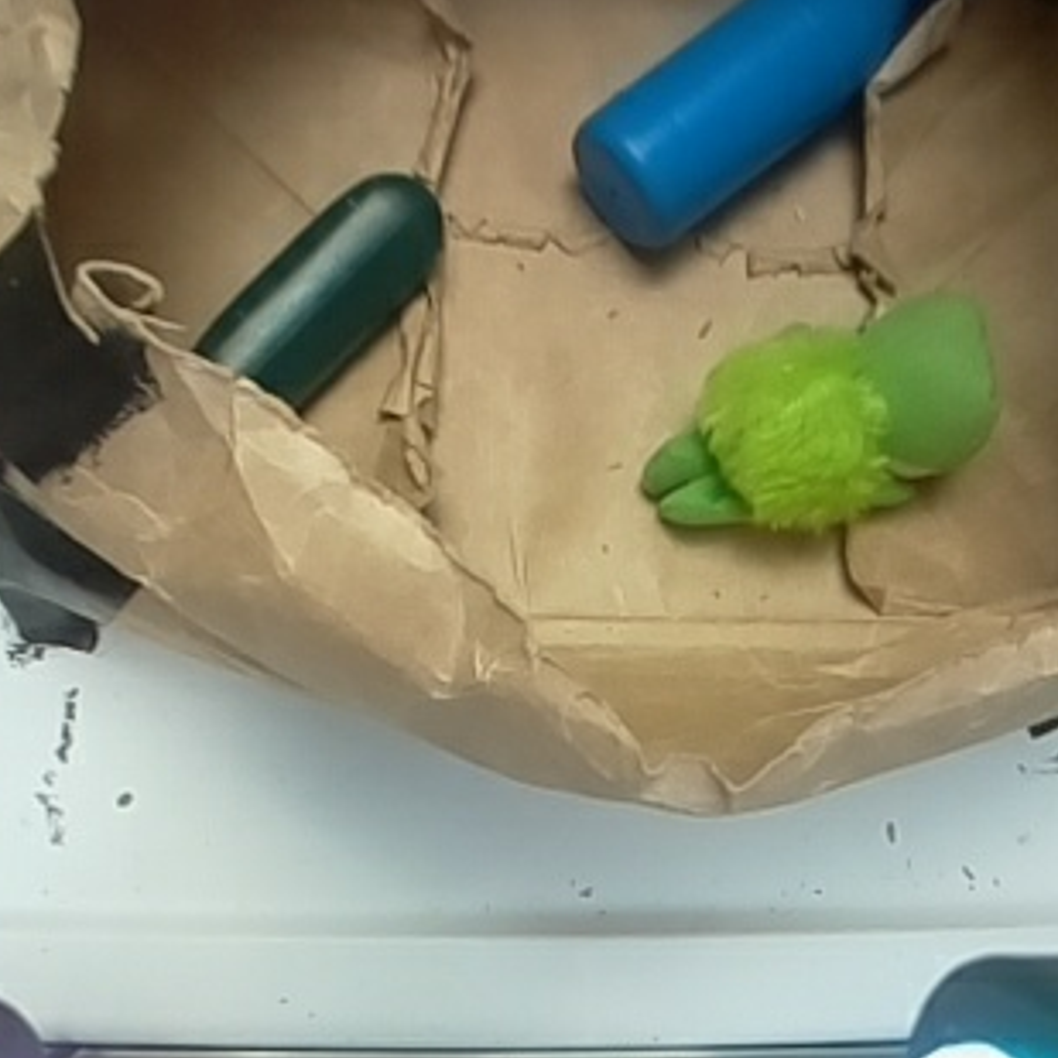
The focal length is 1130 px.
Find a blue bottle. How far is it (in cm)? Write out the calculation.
Location: (696, 131)
Edges: (743, 5), (832, 119)
Apparent span = sqrt((832 - 743)**2 + (119 - 5)**2) = 145 px
Actual span ~ 3.2 cm
Depth = focal length * actual span / apparent span = 1130 * 3.2 / 145 = 24.9 cm
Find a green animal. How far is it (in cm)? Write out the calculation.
Location: (820, 429)
Edges: (648, 467), (994, 385)
Apparent span = sqrt((994 - 648)**2 + (467 - 385)**2) = 356 px
Actual span ~ 7.4 cm
Depth = focal length * actual span / apparent span = 1130 * 7.4 / 356 = 23.5 cm
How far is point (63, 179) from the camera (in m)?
0.265
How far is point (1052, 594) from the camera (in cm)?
25.1
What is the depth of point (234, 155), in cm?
26.5
